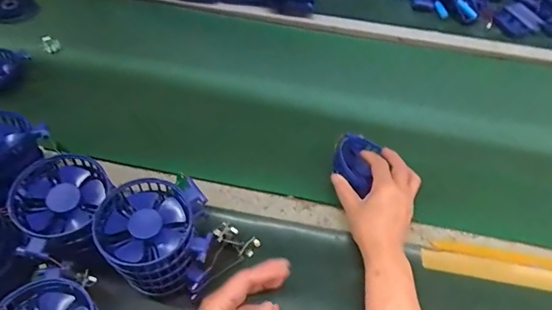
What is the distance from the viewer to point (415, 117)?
0.687 m

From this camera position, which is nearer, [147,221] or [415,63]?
[147,221]

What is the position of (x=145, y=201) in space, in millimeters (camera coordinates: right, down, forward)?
(-137, 48, 428)

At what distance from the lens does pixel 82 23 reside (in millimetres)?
863

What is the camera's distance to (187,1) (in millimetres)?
859

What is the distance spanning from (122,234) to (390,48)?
59.7cm

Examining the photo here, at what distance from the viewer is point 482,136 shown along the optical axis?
0.666 metres

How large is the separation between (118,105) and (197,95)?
0.462 ft

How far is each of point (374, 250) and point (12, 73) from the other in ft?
2.127

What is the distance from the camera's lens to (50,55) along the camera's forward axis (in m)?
0.703

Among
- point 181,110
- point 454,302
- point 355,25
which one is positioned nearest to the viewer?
point 454,302

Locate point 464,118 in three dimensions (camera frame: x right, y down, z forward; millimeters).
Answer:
(319, -62, 684)

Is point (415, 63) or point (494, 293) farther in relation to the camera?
point (415, 63)

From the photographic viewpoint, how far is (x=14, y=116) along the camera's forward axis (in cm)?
47.6

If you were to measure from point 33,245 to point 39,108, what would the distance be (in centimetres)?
41.2

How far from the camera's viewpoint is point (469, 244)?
0.513 meters

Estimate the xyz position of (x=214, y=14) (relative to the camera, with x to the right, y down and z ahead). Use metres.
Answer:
(-0.129, -0.296, 0.857)

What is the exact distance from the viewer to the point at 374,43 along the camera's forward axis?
0.787m

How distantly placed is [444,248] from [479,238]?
5.2 cm

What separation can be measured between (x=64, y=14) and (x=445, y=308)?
0.882m

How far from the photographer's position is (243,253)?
496 millimetres

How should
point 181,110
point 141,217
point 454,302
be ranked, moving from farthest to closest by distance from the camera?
1. point 181,110
2. point 454,302
3. point 141,217

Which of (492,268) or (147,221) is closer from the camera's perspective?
(147,221)
